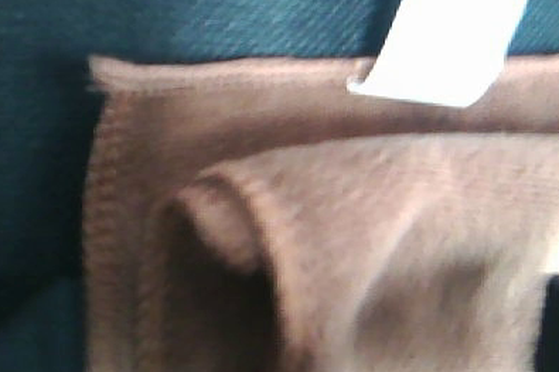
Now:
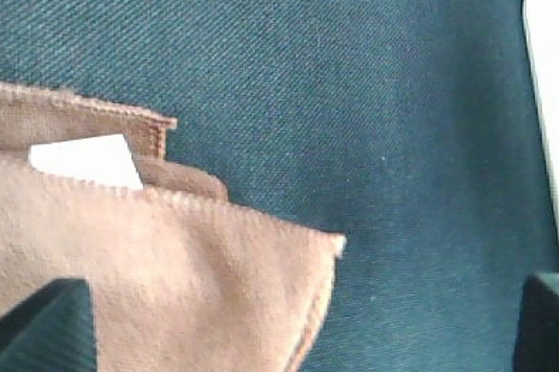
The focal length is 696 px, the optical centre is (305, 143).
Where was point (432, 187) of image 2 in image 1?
out of view
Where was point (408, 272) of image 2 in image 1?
out of view
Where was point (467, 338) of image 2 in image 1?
out of view
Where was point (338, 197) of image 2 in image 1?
out of view
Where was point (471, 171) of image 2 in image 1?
out of view
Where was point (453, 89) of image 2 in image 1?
out of view
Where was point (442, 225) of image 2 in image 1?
out of view
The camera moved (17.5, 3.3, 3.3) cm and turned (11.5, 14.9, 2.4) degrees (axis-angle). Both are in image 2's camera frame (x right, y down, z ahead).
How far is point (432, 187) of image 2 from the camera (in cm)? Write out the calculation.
In image 1: out of view, so can't triangulate
Estimated depth ~ 33.0 cm
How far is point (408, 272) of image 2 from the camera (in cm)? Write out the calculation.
In image 1: out of view, so can't triangulate
Estimated depth ~ 31.1 cm
